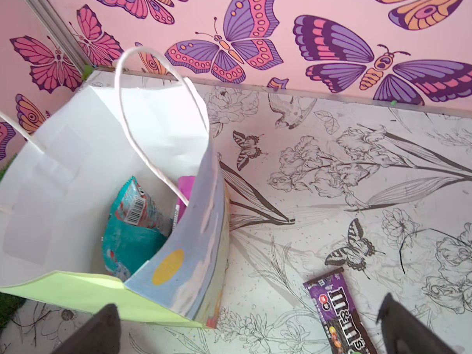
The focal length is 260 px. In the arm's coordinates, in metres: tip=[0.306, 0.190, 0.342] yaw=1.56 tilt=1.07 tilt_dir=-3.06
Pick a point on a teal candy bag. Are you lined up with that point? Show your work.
Teal candy bag: pixel (133, 232)
Going straight down, the gripper lands at: (288, 352)
Gap right in the picture ≈ -0.188 m
Gap up in the picture ≈ 0.118 m
Picture right, in the arm's axes = (cos(yaw), sin(yaw)) = (cos(1.56), sin(1.56)) = (0.011, 1.000)
Picture up, in the arm's axes = (-sin(yaw), cos(yaw)) = (-1.000, 0.011)
Move = gap right × picture right + gap up × picture up = -0.188 × (0.011, 1.000) + 0.118 × (-1.000, 0.011) = (-0.120, -0.187) m
Target = tip + move = (0.306, 0.190) + (-0.120, -0.187) = (0.186, 0.003) m
Distance to move = √((-0.120)² + (-0.187)²) = 0.222 m
Lined up (within 0.02 m)? 0.222 ≥ 0.02, so no
